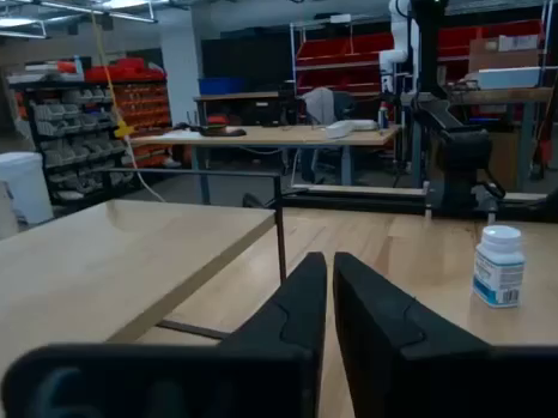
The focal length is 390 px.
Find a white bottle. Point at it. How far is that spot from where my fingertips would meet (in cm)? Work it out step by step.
Where the fingertips would meet: pixel (335, 273), depth ≈ 11.0 cm
White bottle: pixel (501, 260), depth ≈ 42.1 cm
Ahead = object depth - fingertip depth = 42.1 - 11.0 = 31.1 cm
Right of the fingertips ≈ 21.0 cm
Down from the fingertips ≈ 4.0 cm
Straight-line distance = √(ahead² + right² + down²) = √(31.1² + 21.0² + 4.0²) = 37.7 cm
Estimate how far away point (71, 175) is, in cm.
369.5
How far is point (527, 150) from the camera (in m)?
2.37
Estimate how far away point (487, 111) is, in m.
2.53
